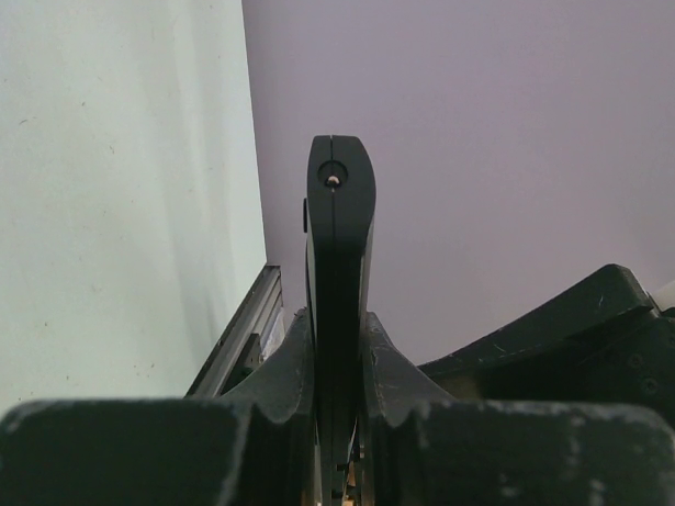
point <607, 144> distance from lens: 67.1 centimetres
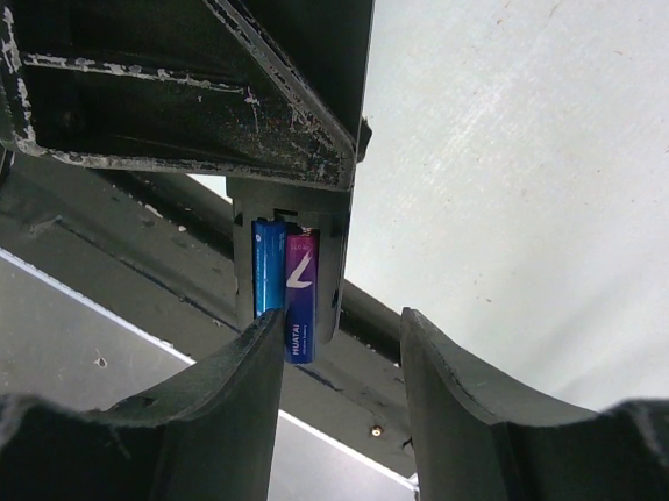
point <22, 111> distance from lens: 10.8 centimetres
